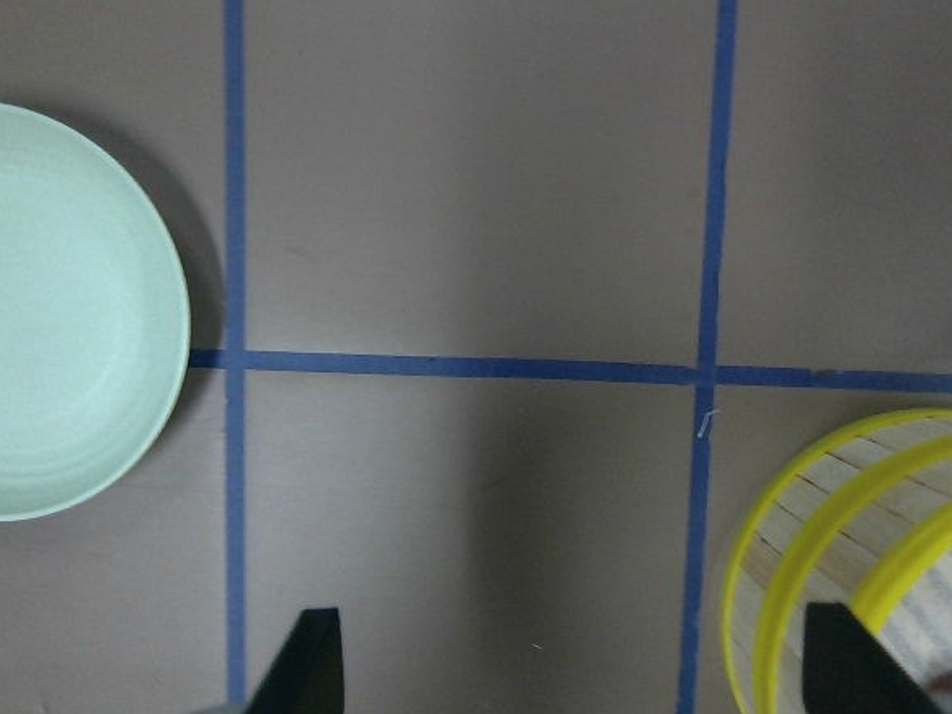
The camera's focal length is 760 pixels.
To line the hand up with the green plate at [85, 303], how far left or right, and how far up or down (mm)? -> 228 millimetres to the left and 59 millimetres up
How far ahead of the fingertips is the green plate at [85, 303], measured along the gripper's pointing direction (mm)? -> 231 millimetres
